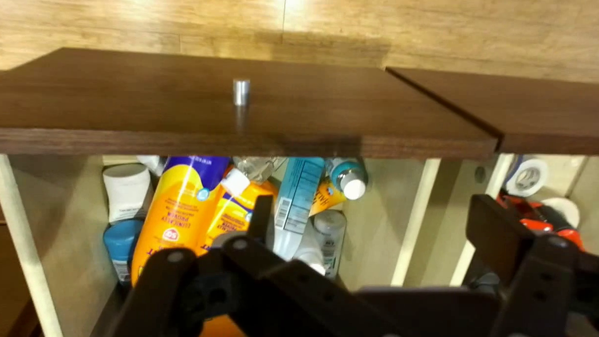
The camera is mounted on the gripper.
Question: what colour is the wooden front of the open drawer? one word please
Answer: brown

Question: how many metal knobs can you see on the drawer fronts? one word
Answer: one

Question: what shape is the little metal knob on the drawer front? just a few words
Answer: a short cylinder

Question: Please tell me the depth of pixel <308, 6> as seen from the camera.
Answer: 108.2 cm.

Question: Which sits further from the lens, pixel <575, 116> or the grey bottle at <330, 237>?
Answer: The grey bottle at <330, 237>.

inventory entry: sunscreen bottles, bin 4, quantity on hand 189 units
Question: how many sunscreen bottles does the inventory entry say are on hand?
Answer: the entry says there are 189 units on hand.

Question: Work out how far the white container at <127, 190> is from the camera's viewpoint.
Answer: 37.9 cm.

